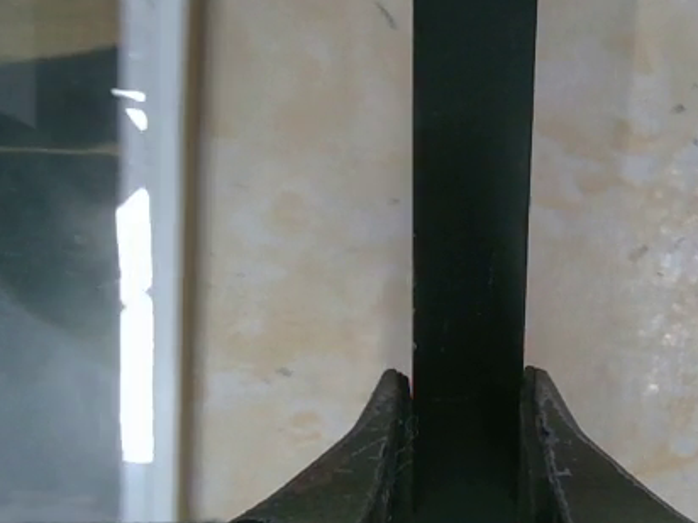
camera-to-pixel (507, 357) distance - 11.8 centimetres.
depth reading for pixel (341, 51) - 16.2 centimetres.
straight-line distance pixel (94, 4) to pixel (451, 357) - 10.8 centimetres.
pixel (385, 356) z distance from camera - 17.5 centimetres.
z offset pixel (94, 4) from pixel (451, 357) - 4.6 centimetres.
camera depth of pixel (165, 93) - 16.8 centimetres.
